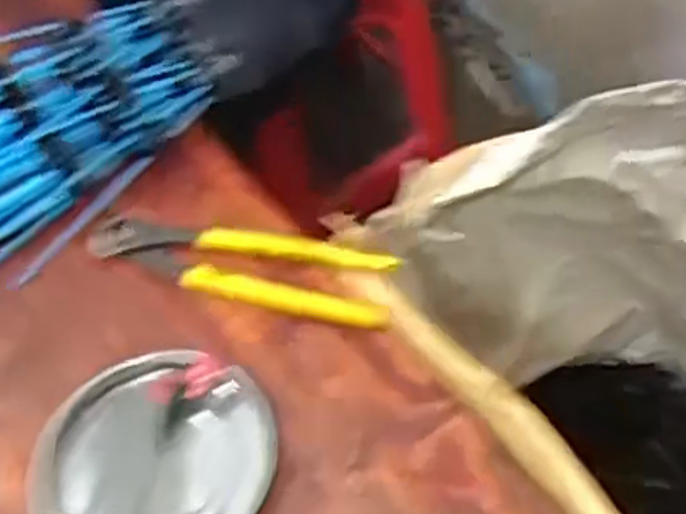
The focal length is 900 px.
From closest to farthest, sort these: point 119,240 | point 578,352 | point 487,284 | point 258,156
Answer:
point 119,240 < point 487,284 < point 578,352 < point 258,156

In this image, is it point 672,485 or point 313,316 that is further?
point 672,485

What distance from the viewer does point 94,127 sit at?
25.47 inches

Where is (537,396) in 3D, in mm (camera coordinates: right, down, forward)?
(219, 157, 1008)

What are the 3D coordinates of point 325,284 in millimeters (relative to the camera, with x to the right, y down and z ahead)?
(-12, 18, 587)

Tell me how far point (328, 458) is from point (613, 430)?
55.9cm

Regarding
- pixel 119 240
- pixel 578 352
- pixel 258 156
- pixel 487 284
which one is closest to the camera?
pixel 119 240

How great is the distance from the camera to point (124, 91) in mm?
654

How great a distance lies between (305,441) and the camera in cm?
53.9

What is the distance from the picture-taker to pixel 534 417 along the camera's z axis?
532 millimetres

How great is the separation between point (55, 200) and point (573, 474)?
1.294 ft

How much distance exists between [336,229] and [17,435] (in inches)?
10.31

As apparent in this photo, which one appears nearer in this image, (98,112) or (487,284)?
(98,112)

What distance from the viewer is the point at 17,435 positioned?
0.559 meters

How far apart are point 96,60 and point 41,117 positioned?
5.6 cm

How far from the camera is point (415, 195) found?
72.7 cm

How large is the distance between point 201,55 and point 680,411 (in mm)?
721

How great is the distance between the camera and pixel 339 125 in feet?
5.049

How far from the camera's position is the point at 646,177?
2.316 ft

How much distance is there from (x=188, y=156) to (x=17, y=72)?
13.1 centimetres

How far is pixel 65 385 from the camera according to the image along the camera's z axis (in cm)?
57.5

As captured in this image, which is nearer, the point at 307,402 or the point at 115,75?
the point at 307,402

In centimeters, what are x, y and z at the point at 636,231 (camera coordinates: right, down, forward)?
(26.3, -2.3, 80.5)
